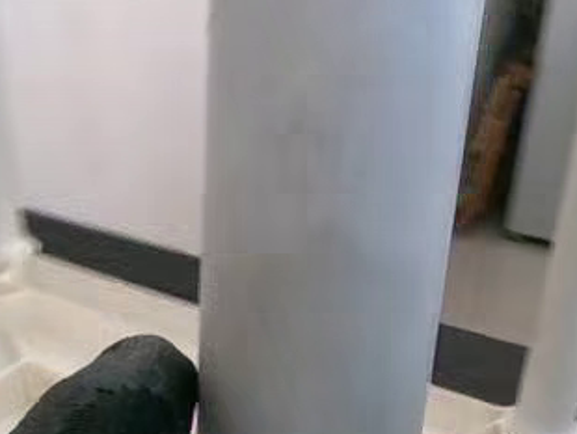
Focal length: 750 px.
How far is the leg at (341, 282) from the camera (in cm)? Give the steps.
Actual size ~ 2.8 cm
Opposite edges: (201, 277), (443, 286)
Size in pixels = sqrt((443 - 201)**2 + (286 - 277)**2) = 242 px
Depth = focal length * actual size / size in pixels = 750 * 2.8 / 242 = 8.7 cm
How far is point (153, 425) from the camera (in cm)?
8.1
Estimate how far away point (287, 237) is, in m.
0.079
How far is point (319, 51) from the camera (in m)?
0.074
